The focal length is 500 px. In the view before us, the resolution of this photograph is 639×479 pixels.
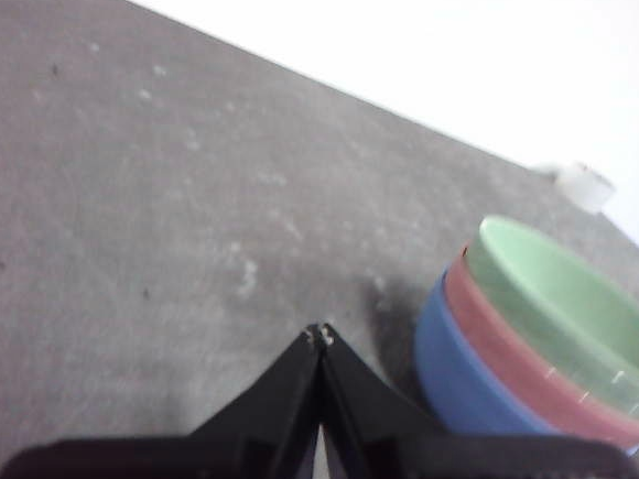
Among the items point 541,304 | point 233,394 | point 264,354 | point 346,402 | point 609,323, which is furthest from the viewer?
point 609,323

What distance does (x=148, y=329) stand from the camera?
273 millimetres

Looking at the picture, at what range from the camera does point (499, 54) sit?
2.936 feet

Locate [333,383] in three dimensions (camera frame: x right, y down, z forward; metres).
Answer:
(0.003, 0.028, 0.098)

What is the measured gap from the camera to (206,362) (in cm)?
27.6

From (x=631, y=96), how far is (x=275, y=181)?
930mm

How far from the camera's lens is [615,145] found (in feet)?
3.721

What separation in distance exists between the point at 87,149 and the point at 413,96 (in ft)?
2.178

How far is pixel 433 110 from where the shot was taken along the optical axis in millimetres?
941

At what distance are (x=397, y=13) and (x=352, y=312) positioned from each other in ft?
1.972

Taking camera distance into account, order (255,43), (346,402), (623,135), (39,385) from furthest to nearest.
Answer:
(623,135) > (255,43) > (39,385) > (346,402)

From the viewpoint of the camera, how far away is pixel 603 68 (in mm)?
980

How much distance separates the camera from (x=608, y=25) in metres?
0.914

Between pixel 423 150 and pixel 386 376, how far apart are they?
1.799 feet

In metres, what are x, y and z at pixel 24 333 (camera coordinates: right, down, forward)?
(-0.140, 0.044, 0.238)

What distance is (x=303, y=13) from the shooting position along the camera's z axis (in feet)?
2.506

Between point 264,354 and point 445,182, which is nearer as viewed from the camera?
point 264,354

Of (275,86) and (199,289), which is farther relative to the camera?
(275,86)

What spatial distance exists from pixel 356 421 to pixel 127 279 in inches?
9.57

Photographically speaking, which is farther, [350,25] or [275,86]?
[350,25]

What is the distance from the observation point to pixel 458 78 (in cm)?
90.8

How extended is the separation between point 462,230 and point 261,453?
59.2 cm

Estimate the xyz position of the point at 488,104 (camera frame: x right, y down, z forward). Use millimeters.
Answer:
(324, -260, 963)
